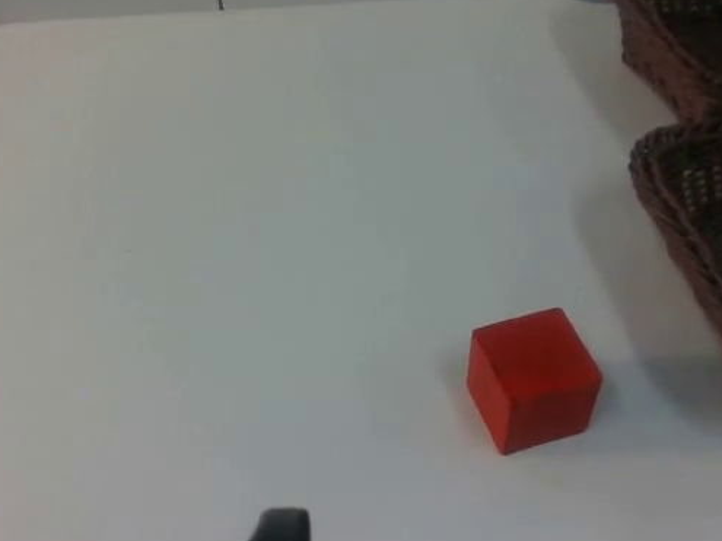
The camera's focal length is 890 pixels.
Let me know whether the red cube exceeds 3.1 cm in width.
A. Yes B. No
A.
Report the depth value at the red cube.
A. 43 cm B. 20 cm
A.
